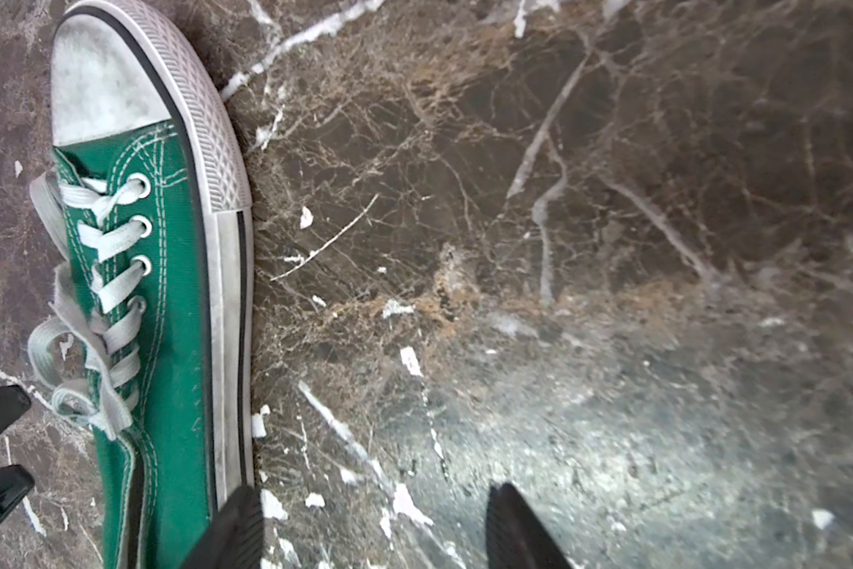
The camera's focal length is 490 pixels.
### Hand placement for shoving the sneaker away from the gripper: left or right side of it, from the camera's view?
right

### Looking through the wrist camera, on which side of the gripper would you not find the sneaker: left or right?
right

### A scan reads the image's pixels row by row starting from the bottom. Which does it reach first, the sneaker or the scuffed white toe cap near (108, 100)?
the sneaker

